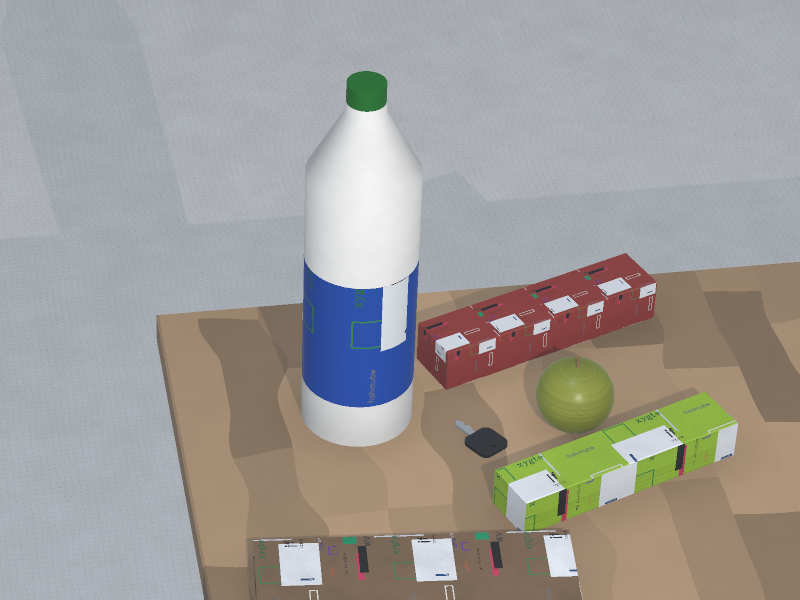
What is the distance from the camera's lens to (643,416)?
2.233 m

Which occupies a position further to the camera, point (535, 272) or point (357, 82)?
point (535, 272)

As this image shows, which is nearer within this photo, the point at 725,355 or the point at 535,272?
the point at 725,355

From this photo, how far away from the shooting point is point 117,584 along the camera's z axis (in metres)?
3.111

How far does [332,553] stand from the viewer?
212.4 centimetres

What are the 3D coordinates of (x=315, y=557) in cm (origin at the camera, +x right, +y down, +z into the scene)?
(-6.2, 19.0, 212.0)

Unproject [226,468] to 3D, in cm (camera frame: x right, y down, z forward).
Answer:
(-13.4, 13.0, 221.9)

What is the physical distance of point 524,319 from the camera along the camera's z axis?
7.608ft

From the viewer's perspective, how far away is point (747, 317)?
2394 millimetres

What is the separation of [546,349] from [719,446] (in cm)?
18.2

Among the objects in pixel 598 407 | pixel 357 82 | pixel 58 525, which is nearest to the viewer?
pixel 357 82

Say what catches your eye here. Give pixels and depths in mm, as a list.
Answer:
- key [482, 440]: 2251 mm

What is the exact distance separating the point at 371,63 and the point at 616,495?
6.008 feet

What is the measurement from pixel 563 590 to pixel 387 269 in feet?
0.894

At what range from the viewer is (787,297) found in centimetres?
241.8

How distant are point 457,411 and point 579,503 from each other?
0.152 meters

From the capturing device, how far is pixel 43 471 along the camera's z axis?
3255 mm

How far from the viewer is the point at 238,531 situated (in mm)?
2162
